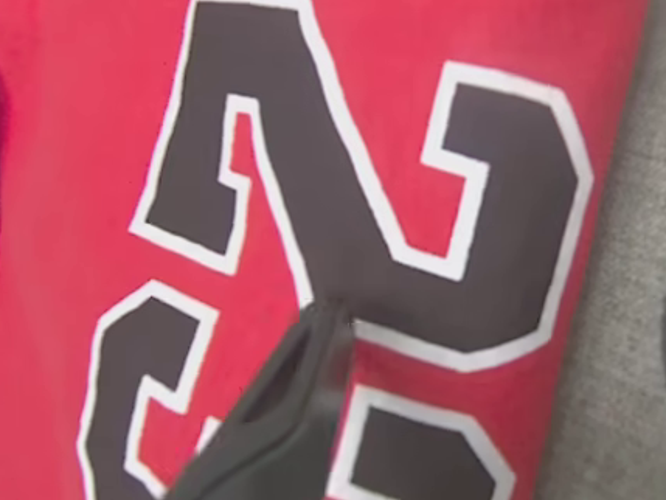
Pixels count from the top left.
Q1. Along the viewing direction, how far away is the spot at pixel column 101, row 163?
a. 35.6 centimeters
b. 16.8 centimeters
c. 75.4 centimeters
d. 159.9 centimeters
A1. b.

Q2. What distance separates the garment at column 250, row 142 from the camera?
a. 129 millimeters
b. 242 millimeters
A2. a.

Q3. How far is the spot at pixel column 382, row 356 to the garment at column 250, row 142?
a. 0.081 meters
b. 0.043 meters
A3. b.

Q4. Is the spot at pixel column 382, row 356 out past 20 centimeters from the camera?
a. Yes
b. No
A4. b.

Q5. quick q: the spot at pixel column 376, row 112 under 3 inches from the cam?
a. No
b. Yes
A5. a.

